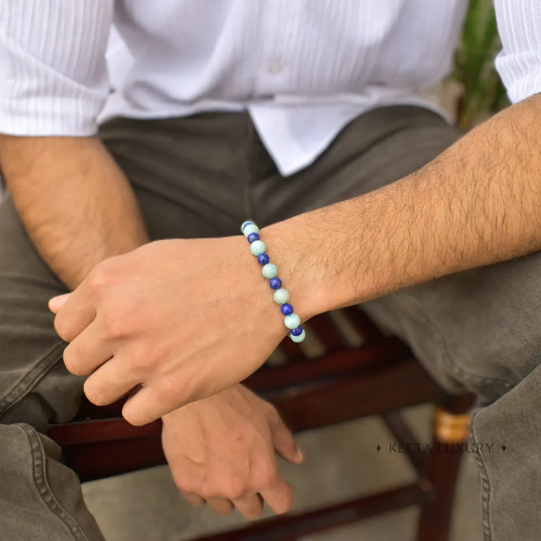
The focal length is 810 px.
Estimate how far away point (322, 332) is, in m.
0.624
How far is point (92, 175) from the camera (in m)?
0.555
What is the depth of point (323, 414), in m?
0.563
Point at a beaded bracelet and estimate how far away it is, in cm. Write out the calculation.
Location: (273, 280)
Opposite edges: (246, 221), (300, 341)
Apparent span = √((300 - 246)² + (341 - 221)²) = 132 px
Physical span ≈ 7.6 cm
Distance from the camera = focal length × physical span / apparent span = 810 × 7.6 / 132 = 46.6 cm
